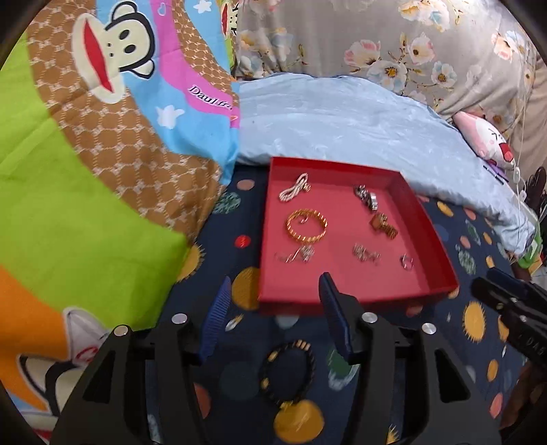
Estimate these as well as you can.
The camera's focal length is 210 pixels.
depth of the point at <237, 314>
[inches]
The depth of the point at <237, 314> is 8.3 in.
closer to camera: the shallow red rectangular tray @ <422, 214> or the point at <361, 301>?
Looking at the shallow red rectangular tray @ <422, 214> and the point at <361, 301>, what sits nearer the lens is the point at <361, 301>.
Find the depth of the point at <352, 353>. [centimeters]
From the lens, the point at <352, 353> is about 6.2 cm away.
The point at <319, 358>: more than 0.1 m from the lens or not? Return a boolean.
true
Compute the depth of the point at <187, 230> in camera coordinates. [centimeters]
In camera coordinates, the point at <187, 230> has a depth of 26.0 cm.
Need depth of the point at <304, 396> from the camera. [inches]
In camera coordinates, the point at <304, 396> has a depth of 5.9 in.
